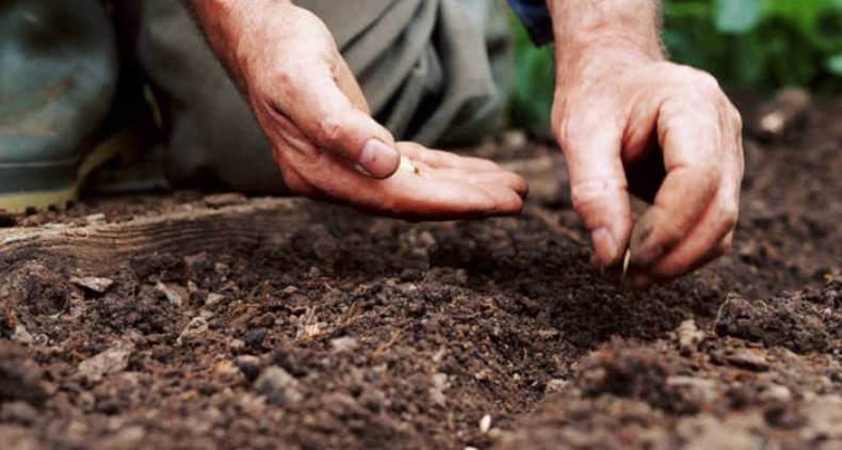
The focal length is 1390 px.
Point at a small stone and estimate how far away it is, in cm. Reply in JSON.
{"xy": [107, 362], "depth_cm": 63.9}
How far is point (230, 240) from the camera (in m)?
0.820
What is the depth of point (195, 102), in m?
0.886
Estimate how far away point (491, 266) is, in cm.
77.8
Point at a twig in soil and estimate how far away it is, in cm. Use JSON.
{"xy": [555, 225], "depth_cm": 92.6}
